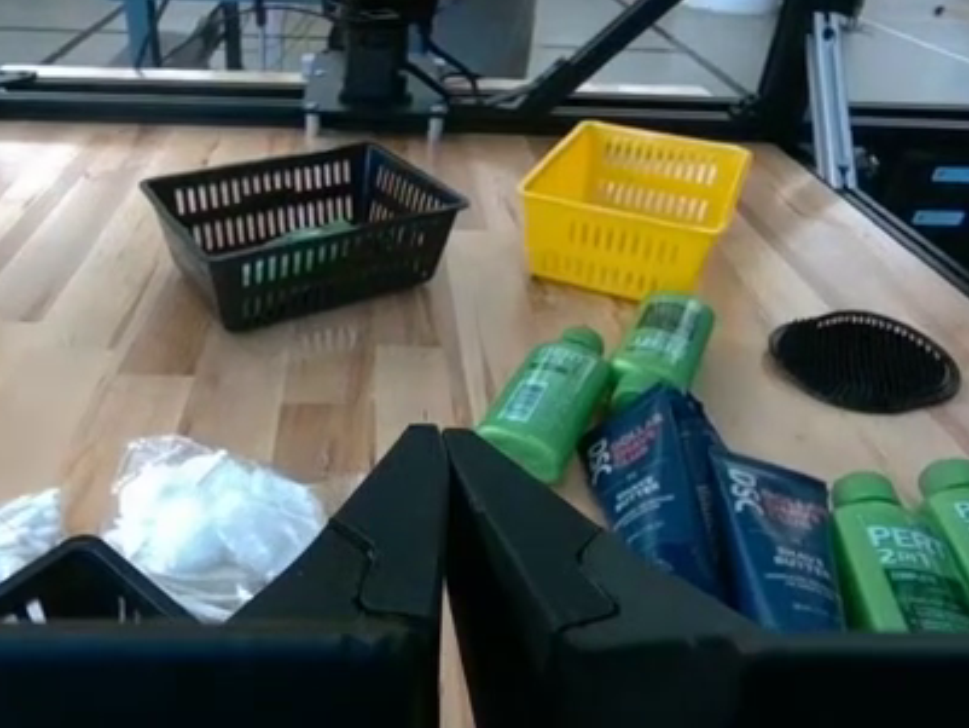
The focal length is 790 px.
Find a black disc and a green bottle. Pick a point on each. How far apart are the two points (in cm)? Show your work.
Black disc: at (861, 361), depth ≈ 39.7 cm
Green bottle: at (532, 426), depth ≈ 31.4 cm
Offset across the image ≈ 18.7 cm
Depth offset = 39.7 − 31.4 = 8.3 cm
Straight-line distance = √(offset across the image² + depth offset²) = √(18.7² + 8.3²) = 20.5 cm
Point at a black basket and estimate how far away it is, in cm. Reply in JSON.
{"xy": [264, 276], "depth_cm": 39.4}
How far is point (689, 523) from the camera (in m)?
0.266
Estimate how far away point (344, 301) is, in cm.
43.4
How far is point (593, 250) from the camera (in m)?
0.443
